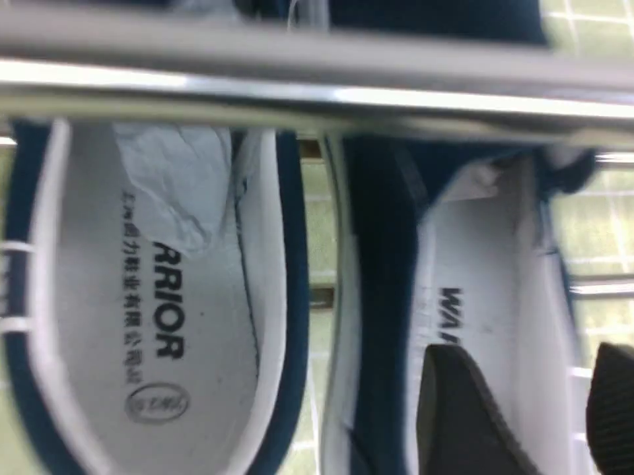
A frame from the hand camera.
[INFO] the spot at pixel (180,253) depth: 177 millimetres
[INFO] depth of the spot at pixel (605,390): 111 millimetres
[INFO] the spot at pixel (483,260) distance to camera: 176 millimetres
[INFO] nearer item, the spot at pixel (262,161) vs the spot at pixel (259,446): the spot at pixel (259,446)
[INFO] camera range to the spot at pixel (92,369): 162 millimetres
